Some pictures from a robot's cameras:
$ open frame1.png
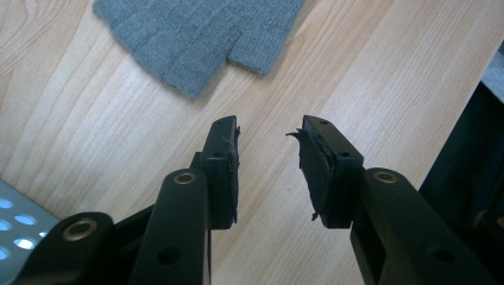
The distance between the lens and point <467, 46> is eighteen centimetres.
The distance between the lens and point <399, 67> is eighteen centimetres.
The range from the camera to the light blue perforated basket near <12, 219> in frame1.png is twelve centimetres.
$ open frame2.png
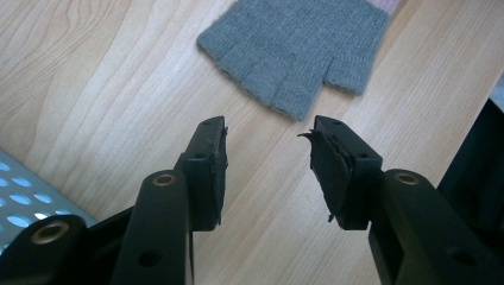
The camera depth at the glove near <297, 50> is eighteen centimetres.
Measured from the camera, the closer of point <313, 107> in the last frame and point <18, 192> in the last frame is point <18, 192> in the last frame.
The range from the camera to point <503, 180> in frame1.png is eighteen centimetres.
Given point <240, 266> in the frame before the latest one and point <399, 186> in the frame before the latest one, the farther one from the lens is point <240, 266> in the frame before the latest one.
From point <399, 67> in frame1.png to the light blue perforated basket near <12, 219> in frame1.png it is twenty-four centimetres.
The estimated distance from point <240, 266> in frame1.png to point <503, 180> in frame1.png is nineteen centimetres.
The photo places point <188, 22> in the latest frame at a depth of eighteen centimetres.
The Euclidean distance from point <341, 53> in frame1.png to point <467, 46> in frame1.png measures nine centimetres.
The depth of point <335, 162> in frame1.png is eight centimetres.
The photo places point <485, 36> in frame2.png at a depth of twenty centimetres.
